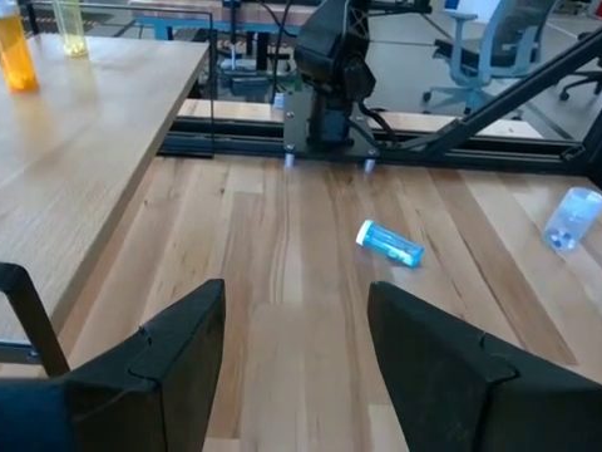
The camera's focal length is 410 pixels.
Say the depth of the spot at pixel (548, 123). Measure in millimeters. 3071 millimeters
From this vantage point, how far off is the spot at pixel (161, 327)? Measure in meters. 0.074 meters
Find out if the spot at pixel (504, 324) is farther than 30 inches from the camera No
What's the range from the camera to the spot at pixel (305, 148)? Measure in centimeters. 53.7 centimeters
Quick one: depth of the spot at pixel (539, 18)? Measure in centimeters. 254.5 centimeters
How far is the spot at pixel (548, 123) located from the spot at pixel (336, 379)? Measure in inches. 133.2 inches
